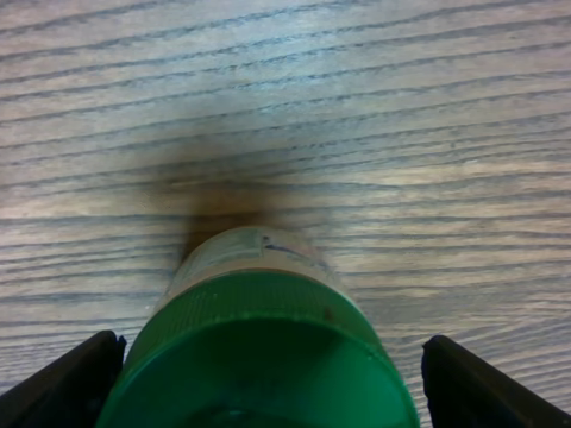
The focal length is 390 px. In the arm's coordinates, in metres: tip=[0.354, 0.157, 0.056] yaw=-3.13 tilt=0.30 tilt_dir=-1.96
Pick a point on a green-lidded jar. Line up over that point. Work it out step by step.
Green-lidded jar: at (258, 354)
Where the gripper would land: (282, 353)
Offset right in the picture ≈ -0.007 m
Offset up in the picture ≈ 0.013 m
Picture right, in the arm's axes = (cos(yaw), sin(yaw)) = (cos(-3.13), sin(-3.13)) = (-1.000, -0.012)
Picture up, in the arm's axes = (-sin(yaw), cos(yaw)) = (0.012, -1.000)
Move = offset right * picture right + offset up * picture up = -0.007 * (-1.000, -0.012) + 0.013 * (0.012, -1.000) = (0.007, -0.013) m
Target = tip + move = (0.354, 0.157) + (0.007, -0.013) = (0.361, 0.144) m
Distance to move = sqrt(0.007^2 + (-0.013)^2) = 0.015 m
Lined up already (within 0.02 m)? 0.015 < 0.02, so yes
